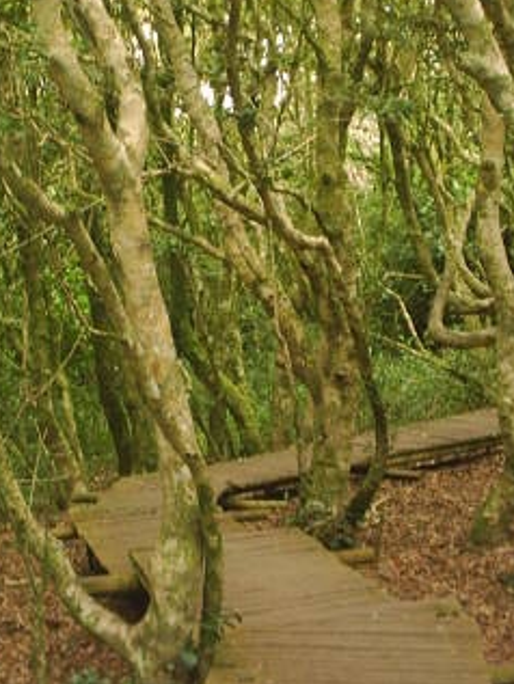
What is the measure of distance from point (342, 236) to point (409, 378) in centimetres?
736

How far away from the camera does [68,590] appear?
14.8 ft

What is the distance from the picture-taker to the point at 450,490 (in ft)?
29.2

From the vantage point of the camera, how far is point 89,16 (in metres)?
4.23

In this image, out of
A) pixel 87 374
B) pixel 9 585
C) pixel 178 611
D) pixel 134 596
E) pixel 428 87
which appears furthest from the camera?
pixel 87 374

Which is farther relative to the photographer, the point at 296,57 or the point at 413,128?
the point at 413,128

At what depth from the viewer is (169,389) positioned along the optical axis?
4226 mm

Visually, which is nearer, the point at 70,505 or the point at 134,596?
the point at 134,596

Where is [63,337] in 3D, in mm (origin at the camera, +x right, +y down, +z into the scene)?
(-2149, -56, 10905)

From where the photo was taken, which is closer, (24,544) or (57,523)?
(24,544)

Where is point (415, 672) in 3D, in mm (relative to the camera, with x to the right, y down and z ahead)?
(676, 1402, 4495)

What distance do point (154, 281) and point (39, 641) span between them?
5.59ft

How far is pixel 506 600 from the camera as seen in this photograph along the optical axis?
617 cm

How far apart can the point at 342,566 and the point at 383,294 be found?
578 cm

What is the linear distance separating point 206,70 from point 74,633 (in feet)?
14.2

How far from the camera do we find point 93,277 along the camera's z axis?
4679mm

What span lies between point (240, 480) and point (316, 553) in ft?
6.07

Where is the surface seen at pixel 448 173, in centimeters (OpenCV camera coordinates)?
(218, -192, 1115)

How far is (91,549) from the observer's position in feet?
21.1

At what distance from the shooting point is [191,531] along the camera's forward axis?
4263 millimetres

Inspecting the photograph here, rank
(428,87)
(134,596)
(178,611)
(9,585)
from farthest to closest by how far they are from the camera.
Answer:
(428,87) → (9,585) → (134,596) → (178,611)

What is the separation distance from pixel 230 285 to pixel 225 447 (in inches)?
66.0

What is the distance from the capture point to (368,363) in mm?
6349
